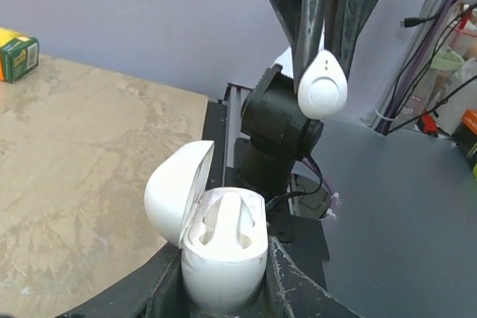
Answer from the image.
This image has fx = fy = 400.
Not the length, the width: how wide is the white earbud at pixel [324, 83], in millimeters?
15 mm
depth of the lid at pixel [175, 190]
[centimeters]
10.7 cm
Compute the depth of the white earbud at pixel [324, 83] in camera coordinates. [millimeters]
124 mm
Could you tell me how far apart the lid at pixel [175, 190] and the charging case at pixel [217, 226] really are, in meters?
0.016 m
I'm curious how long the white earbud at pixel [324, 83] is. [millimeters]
22 mm
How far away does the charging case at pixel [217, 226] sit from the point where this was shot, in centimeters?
11.3 cm
